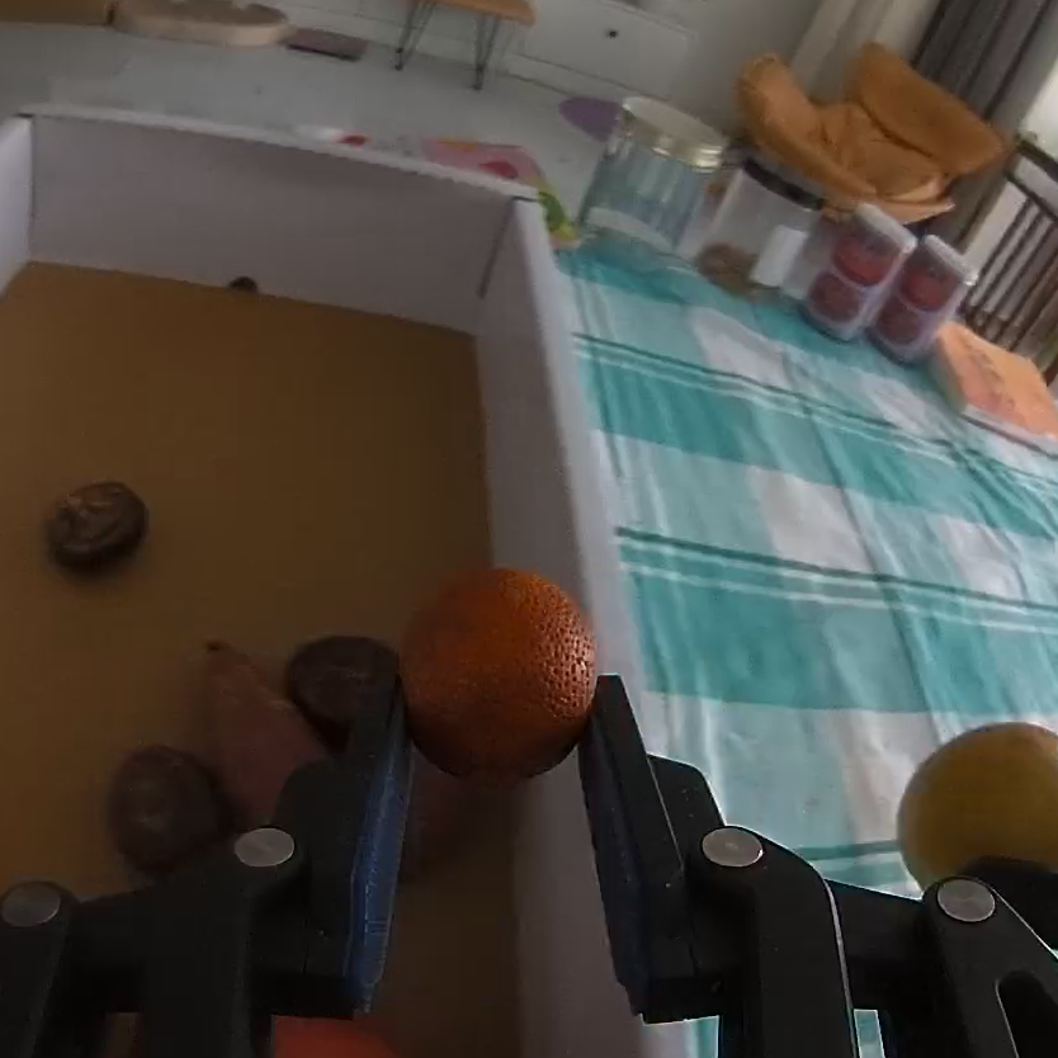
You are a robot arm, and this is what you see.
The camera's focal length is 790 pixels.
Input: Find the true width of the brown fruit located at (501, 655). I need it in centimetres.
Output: 3 centimetres.
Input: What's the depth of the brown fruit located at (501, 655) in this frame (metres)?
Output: 0.11 metres.
